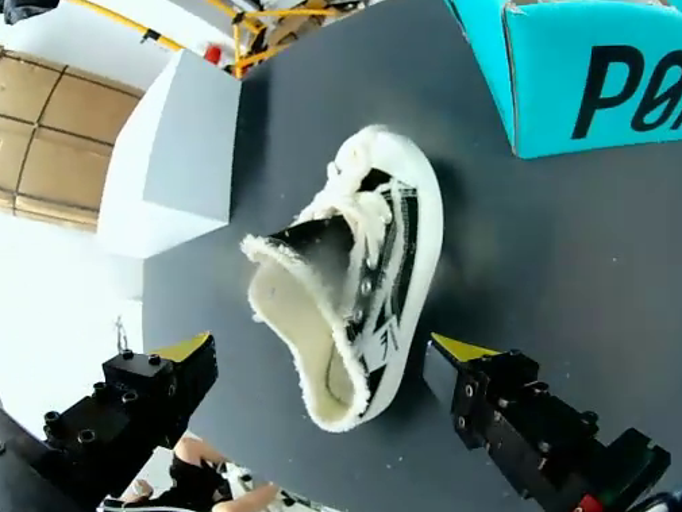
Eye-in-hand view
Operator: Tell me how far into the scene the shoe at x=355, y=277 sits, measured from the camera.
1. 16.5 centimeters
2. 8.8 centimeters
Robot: 1. 16.5 centimeters
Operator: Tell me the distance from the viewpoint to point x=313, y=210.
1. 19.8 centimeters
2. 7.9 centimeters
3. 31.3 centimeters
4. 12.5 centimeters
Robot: 1. 19.8 centimeters
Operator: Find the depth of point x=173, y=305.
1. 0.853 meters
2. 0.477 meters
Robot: 2. 0.477 meters
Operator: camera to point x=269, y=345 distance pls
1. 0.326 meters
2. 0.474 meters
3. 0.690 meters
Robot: 1. 0.326 meters
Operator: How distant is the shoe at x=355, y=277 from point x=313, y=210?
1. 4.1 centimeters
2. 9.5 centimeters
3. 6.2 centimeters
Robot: 3. 6.2 centimeters
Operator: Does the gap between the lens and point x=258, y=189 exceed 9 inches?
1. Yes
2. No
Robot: 1. Yes
